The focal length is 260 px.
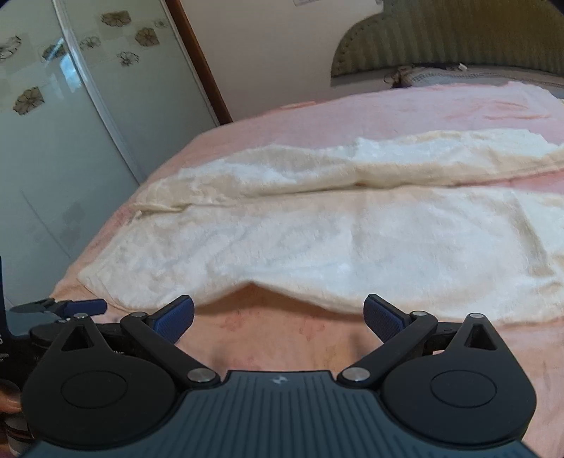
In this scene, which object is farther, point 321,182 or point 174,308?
point 321,182

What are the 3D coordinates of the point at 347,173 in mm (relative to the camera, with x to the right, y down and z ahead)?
(85, -82, 323)

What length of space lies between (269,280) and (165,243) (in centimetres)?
23.7

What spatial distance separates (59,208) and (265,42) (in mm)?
1371

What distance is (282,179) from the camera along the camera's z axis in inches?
14.38

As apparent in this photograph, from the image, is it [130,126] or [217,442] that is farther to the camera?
[130,126]

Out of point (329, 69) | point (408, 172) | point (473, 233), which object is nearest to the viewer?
point (473, 233)

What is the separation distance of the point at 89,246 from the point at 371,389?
58.3cm

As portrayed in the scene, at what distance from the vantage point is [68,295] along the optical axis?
350 mm

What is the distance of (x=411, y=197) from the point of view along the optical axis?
292mm

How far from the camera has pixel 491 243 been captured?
20.4 cm

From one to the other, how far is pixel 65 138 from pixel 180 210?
2.339ft

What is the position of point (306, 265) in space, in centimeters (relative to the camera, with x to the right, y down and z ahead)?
(2.5, 2.8, 25.7)

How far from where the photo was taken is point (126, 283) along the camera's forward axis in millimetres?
316

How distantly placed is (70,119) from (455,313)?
1161mm

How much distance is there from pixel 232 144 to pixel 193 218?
30.9 centimetres

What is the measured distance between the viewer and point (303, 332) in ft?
0.690

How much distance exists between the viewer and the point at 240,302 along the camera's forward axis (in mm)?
253

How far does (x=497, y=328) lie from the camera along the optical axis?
0.148 metres

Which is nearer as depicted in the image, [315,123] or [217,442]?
[217,442]

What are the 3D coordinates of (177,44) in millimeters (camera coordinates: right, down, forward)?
(-637, -1185, 1212)

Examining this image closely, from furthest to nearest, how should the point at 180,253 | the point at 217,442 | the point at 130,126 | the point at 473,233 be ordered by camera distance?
the point at 130,126, the point at 180,253, the point at 473,233, the point at 217,442

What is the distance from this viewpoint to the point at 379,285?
220mm
